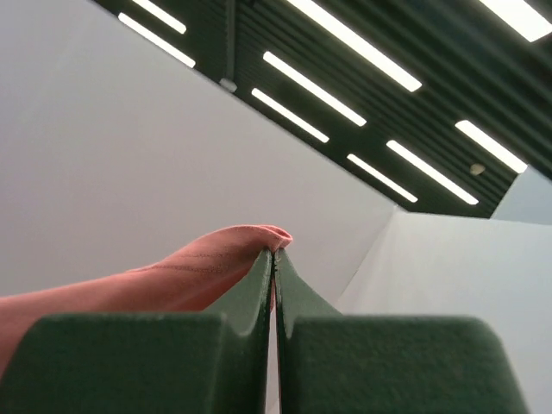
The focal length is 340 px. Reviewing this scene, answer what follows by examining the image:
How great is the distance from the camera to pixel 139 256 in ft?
2.533

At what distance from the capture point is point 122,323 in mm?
33

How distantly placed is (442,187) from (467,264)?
3.752m

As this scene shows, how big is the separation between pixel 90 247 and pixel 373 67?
2386 mm

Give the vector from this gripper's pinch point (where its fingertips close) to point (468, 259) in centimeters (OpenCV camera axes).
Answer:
(28.4, 5.2, 34.4)

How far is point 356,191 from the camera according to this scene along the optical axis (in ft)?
2.717

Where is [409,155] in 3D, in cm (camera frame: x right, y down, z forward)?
(135.9, -56.4, 345.4)

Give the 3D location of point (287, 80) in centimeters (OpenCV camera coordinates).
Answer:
(11.8, -135.7, 352.4)

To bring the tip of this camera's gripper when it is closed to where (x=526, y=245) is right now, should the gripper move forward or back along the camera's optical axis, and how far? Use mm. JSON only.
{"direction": "forward", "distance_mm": 262}

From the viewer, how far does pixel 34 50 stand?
73.0 cm

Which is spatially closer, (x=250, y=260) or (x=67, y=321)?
(x=67, y=321)

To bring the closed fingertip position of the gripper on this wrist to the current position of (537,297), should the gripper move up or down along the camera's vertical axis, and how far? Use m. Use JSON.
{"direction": "down", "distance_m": 0.074}

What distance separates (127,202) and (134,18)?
12.767ft

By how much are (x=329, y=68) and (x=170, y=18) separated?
1.955m

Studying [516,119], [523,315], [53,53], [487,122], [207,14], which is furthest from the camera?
[207,14]

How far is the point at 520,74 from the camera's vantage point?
5.850ft

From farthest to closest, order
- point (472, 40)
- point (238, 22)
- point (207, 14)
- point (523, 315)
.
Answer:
point (207, 14), point (238, 22), point (472, 40), point (523, 315)

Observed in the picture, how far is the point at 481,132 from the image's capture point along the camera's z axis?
247.1 centimetres

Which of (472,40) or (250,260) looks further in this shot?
(472,40)

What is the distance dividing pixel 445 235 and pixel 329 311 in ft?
1.870

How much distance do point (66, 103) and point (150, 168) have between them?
22.8 cm

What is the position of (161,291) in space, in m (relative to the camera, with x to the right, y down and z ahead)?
(-0.046, 0.032, 0.135)

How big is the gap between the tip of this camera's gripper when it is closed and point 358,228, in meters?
0.708

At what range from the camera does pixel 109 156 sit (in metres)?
0.757

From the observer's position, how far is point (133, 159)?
764 millimetres

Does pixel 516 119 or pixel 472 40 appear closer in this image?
pixel 472 40

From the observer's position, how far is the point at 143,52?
763mm
